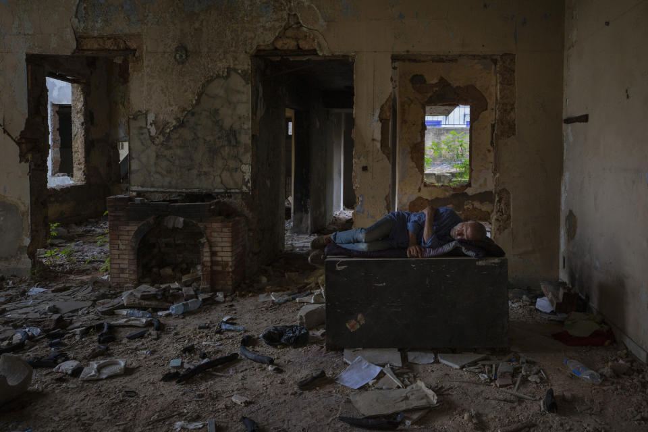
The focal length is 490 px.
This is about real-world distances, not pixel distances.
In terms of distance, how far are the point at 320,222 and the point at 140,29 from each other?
6.10 metres

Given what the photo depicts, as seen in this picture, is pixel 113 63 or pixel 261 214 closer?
pixel 261 214

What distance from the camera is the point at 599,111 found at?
4797mm

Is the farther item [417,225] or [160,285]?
[160,285]

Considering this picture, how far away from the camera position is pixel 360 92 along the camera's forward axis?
6.06 meters

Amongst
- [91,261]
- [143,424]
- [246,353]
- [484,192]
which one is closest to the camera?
[143,424]

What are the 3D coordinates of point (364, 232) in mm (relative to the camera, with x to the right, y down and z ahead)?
(370, 153, 4543)

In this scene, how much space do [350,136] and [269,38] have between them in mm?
9784

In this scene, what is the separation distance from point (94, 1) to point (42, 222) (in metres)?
2.93

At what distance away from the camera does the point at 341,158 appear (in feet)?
46.7

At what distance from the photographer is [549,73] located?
19.3ft

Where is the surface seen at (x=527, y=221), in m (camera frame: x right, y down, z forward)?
(2.49, 0.07, 6.04)

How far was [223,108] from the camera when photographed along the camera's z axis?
614cm

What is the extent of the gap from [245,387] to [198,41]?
4.32m

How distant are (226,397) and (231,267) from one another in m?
2.70

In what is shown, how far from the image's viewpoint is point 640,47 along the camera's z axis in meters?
3.95

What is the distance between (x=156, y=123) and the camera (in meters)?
6.20

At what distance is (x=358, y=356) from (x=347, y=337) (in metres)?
0.21

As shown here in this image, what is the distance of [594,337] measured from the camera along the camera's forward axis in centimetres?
437

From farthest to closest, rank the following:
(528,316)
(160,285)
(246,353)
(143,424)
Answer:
(160,285), (528,316), (246,353), (143,424)

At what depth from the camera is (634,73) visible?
13.3 feet

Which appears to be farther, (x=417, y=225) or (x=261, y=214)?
(x=261, y=214)

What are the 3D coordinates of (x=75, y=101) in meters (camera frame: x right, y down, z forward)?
(-5.71, -2.63, 11.34)
